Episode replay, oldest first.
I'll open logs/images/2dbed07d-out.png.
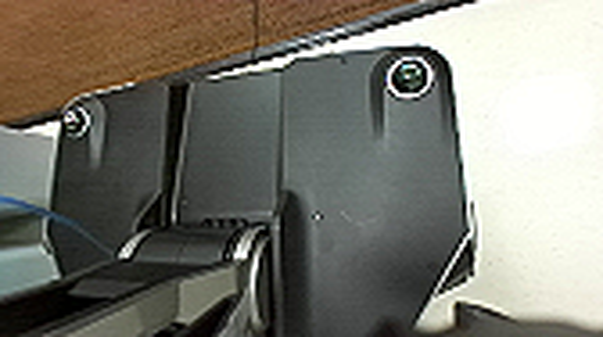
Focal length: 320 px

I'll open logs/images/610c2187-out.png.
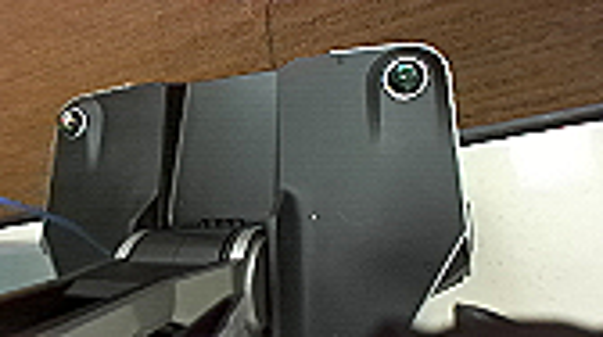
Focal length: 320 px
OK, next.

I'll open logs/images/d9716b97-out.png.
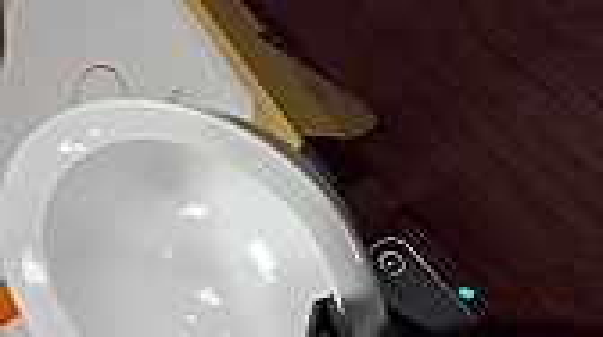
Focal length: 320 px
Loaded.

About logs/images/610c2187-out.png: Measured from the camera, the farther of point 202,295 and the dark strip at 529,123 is the dark strip at 529,123.
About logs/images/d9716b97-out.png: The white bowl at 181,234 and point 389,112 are 91.3 cm apart.
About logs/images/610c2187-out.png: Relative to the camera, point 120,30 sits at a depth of 84.2 cm.
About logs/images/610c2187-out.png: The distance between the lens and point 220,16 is 77.5 cm.
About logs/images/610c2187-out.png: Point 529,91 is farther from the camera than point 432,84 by 18.5 cm.
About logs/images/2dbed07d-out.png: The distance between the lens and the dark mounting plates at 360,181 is 41.9 cm.
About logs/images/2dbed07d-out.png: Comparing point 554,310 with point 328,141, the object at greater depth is point 554,310.
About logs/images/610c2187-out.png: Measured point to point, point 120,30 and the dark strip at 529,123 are 96.1 cm apart.
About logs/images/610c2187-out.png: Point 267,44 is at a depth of 74.8 cm.
